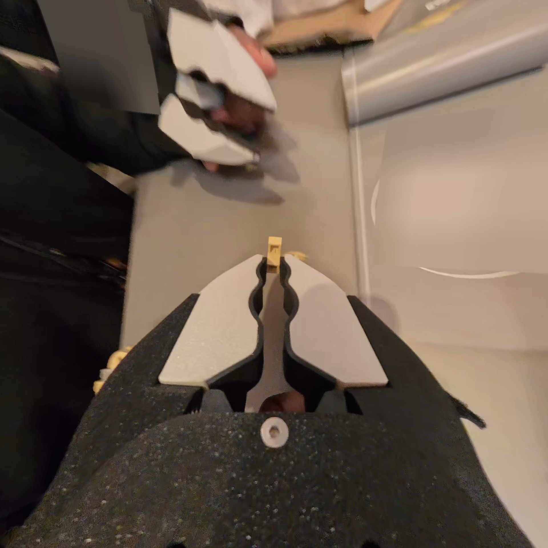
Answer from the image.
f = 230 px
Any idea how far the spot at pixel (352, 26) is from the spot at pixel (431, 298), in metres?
0.291
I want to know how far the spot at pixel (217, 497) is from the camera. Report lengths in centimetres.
4.1
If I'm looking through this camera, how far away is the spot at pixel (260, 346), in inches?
2.9
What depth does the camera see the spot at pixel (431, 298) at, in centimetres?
14.2
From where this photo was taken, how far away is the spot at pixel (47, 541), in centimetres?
3.7
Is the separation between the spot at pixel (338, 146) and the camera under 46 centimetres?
Yes.
